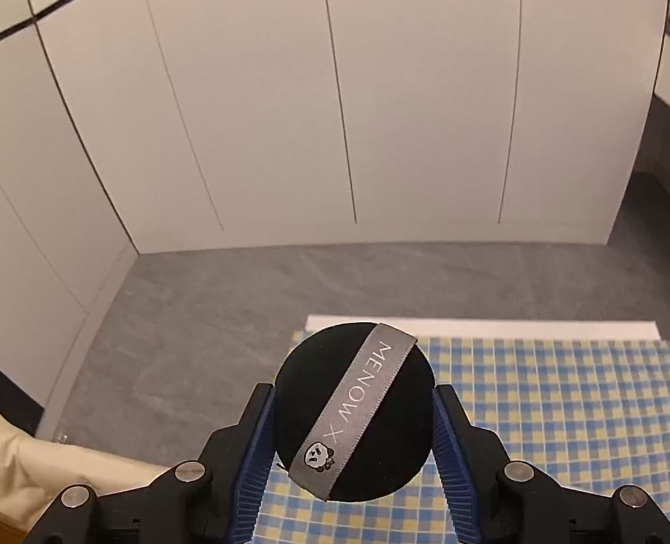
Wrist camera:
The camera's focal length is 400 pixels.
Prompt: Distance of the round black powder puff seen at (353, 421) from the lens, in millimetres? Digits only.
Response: 103

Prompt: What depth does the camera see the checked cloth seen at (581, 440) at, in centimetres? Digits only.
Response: 38.0

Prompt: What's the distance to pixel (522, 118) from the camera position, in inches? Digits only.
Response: 37.2

